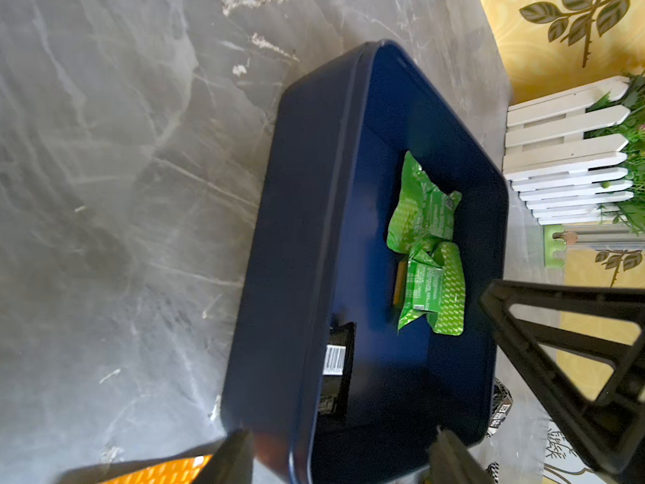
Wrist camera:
- Say how far the tool tip is from the green packet at (x=434, y=296). I need it in inches. No need to be exact. Say it as you would aloud.
- seven inches
